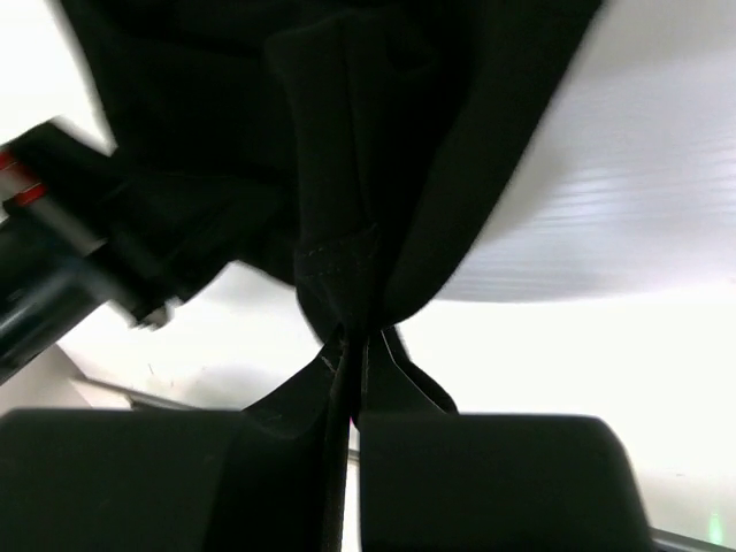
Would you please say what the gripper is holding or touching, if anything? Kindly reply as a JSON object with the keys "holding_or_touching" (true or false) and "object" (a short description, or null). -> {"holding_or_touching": true, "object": "black fabric"}
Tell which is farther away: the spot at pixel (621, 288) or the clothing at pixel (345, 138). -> The spot at pixel (621, 288) is further away.
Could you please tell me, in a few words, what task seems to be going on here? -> Handling a piece of dark fabric
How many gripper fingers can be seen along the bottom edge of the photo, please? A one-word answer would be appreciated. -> Two
